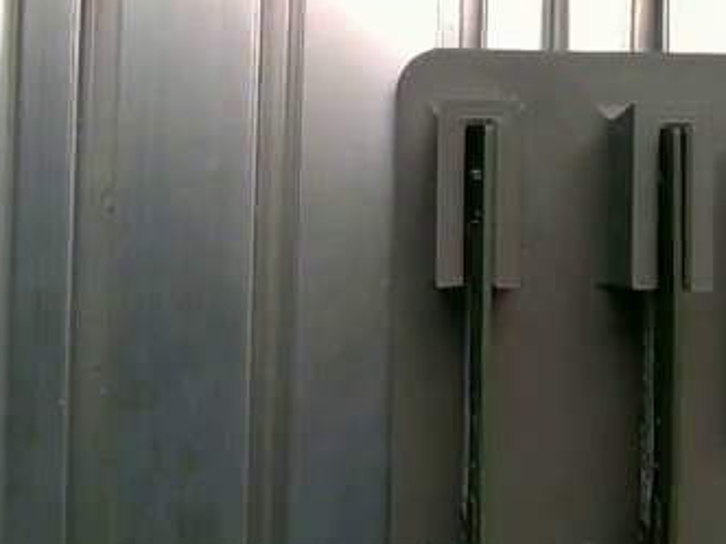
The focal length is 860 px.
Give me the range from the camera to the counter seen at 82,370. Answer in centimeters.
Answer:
roughly 19.8 cm
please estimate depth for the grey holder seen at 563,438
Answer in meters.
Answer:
roughly 0.178 m
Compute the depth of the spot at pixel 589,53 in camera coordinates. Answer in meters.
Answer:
roughly 0.178 m
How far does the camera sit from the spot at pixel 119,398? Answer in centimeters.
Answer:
roughly 19.7 cm
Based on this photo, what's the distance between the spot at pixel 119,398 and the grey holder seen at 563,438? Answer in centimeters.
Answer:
roughly 9.7 cm
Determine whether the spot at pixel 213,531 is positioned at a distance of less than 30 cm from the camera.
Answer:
yes
